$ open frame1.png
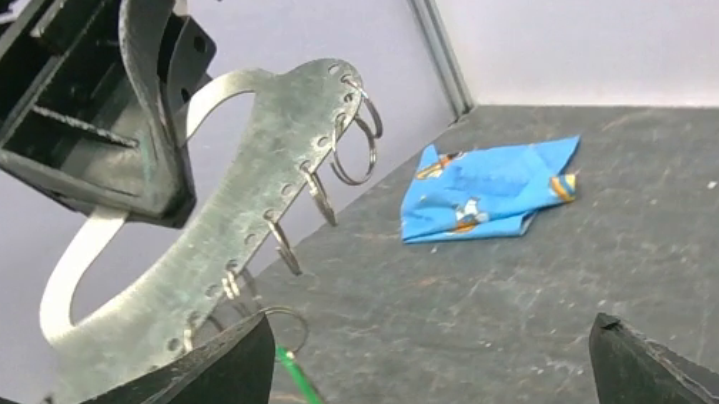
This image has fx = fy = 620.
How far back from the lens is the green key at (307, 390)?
Approx. 547 millimeters.

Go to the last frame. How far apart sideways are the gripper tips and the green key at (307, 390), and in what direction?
Left: 114 millimeters.

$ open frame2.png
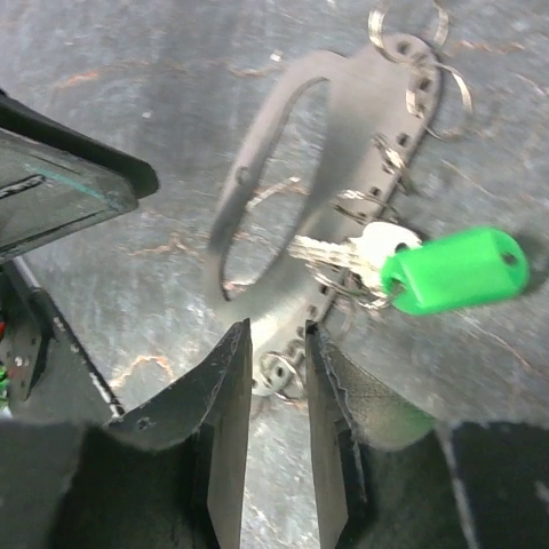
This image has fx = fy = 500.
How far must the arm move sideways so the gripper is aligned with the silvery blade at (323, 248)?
Right: 17 millimeters.

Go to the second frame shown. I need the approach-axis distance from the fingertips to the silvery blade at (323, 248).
Approx. 46 millimeters.

